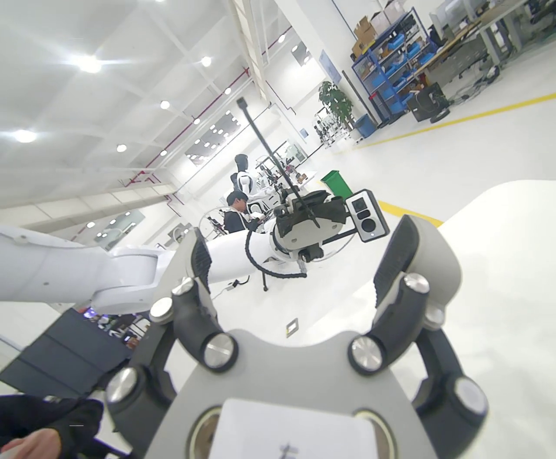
Give the depth of the spot at pixel <261, 88> relative to the camera. I need it in m.
6.2
What's the distance to the spot at pixel <514, 59> from the camera position? I need it in m.
2.7
distance from camera to the spot at pixel <303, 16>? I need it in m.
3.9
